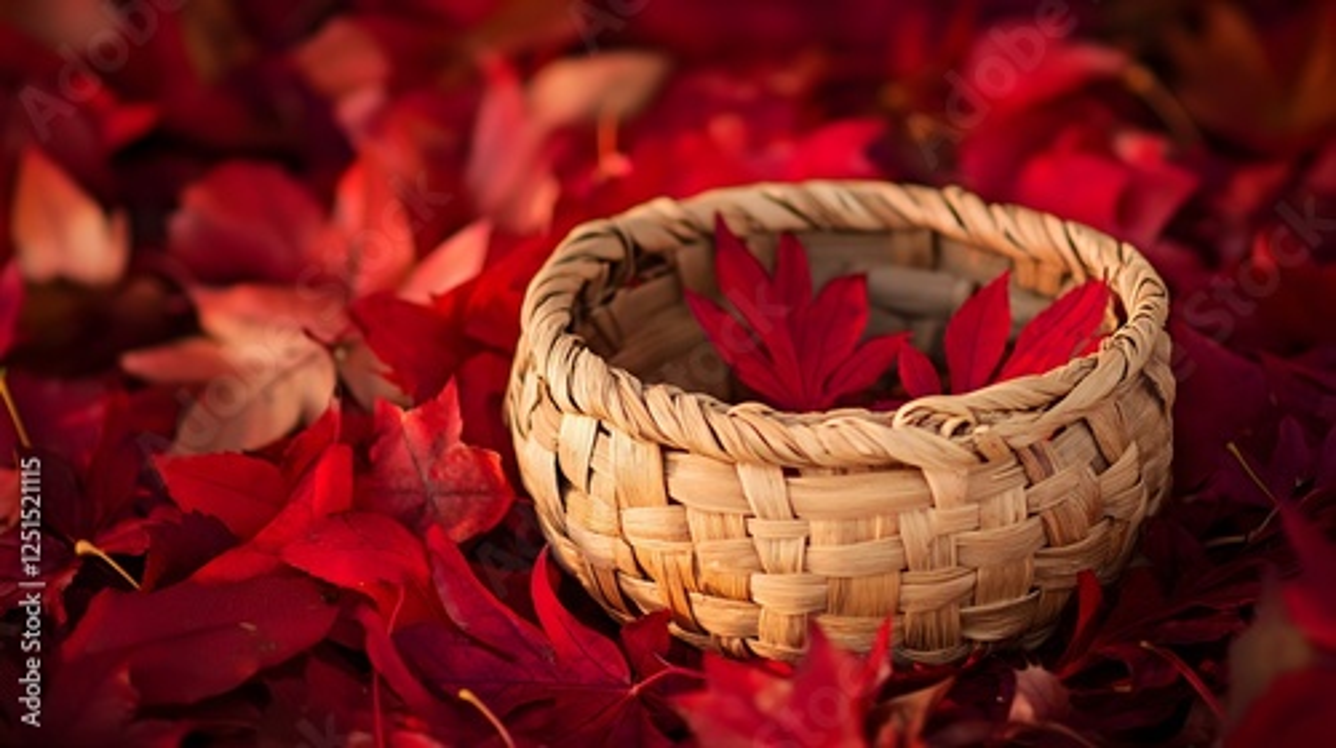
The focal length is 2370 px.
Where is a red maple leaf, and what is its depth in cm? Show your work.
Location: (201, 634)
Endpoints: (62, 653), (335, 613)
Size in pixels = √((335 - 62)² + (653 - 613)²) = 276 px
Real size ≈ 7.4 cm
Depth = focal length × real size / size in pixels = 2370 × 7.4 / 276 = 63.5 cm
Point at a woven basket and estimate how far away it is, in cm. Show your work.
Location: (851, 471)
Endpoints: (509, 418), (1166, 444)
Size in pixels = √((1166 - 509)² + (444 - 418)²) = 658 px
Real size ≈ 17.5 cm
Depth = focal length × real size / size in pixels = 2370 × 17.5 / 658 = 63.0 cm
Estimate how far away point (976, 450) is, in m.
0.608
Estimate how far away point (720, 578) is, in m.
0.629
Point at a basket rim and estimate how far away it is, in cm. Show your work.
Location: (840, 426)
Endpoints: (525, 329), (1166, 319)
Size in pixels = √((1166 - 525)² + (329 - 319)²) = 641 px
Real size ≈ 17.0 cm
Depth = focal length × real size / size in pixels = 2370 × 17.0 / 641 = 62.9 cm
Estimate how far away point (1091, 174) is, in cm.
80.2
